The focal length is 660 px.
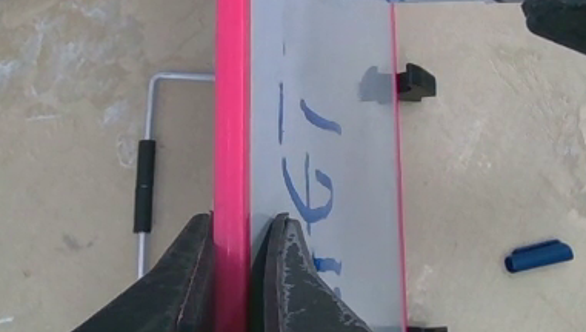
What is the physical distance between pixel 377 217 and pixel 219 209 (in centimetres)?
18.1

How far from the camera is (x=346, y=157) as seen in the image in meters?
0.230

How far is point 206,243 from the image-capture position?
0.125m

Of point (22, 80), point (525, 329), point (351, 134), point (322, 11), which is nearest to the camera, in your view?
point (322, 11)

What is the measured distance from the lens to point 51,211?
37.2 cm

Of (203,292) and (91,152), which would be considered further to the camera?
(91,152)

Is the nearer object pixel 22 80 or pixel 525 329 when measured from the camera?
pixel 22 80

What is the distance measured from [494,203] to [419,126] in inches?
2.68

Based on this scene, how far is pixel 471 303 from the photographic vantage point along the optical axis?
1.345 feet

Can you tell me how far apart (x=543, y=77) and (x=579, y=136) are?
0.148 feet

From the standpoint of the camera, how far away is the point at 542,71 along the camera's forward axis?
441 mm

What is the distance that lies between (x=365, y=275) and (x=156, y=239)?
15.9 centimetres

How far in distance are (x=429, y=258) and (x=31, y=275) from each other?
23.2cm

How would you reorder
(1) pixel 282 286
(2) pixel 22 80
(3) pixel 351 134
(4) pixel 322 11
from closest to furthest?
(1) pixel 282 286 → (4) pixel 322 11 → (3) pixel 351 134 → (2) pixel 22 80

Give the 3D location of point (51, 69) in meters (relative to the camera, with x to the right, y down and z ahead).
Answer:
(-0.142, -0.056, 0.381)

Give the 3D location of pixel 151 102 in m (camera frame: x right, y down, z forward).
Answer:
(-0.084, -0.038, 0.387)

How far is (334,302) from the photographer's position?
0.099m

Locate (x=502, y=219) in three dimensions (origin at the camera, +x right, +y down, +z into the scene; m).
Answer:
(0.132, 0.033, 0.422)

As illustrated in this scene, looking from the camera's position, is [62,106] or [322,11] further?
[62,106]

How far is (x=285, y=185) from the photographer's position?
6.05 inches

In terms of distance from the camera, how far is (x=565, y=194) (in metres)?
0.432

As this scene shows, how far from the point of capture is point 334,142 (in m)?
0.211
